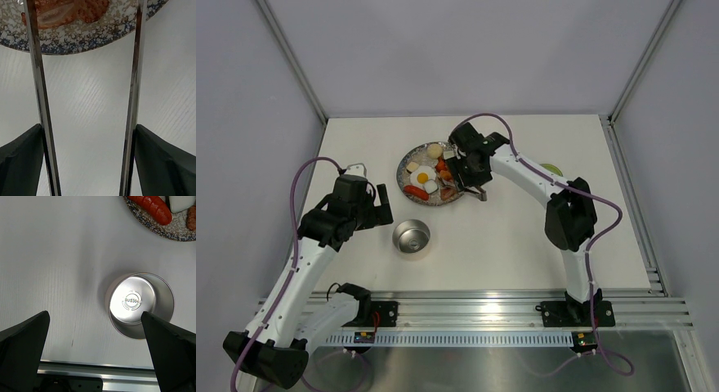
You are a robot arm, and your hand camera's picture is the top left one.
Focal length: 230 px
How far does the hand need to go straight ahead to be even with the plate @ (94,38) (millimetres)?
94 mm
